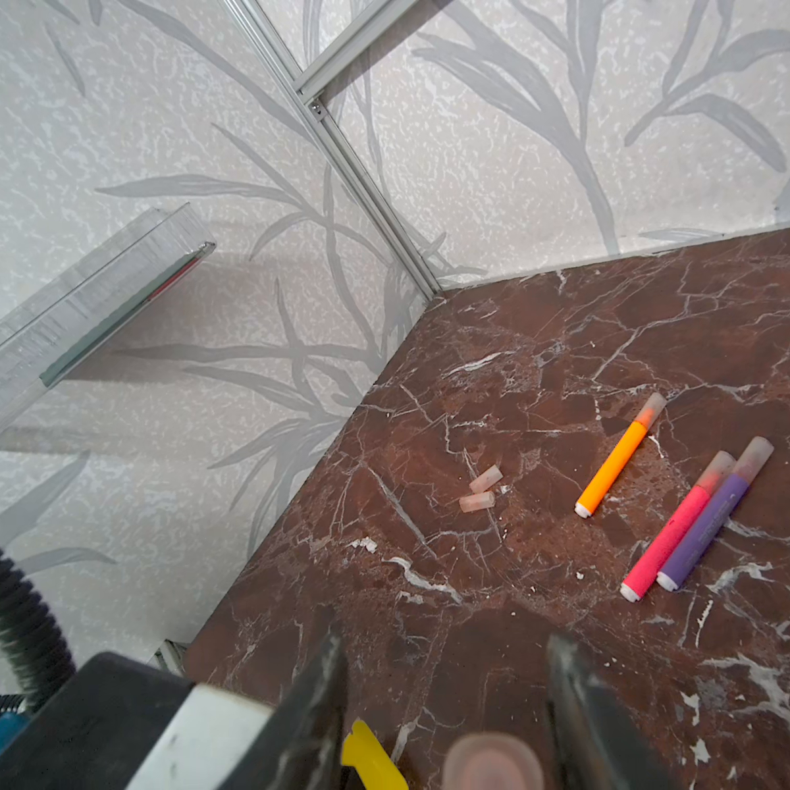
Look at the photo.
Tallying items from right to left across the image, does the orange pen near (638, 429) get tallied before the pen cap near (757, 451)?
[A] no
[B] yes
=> A
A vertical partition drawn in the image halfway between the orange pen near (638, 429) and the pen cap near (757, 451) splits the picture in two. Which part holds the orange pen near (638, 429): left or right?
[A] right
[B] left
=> B
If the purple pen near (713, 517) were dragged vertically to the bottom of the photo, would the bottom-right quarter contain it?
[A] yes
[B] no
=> A
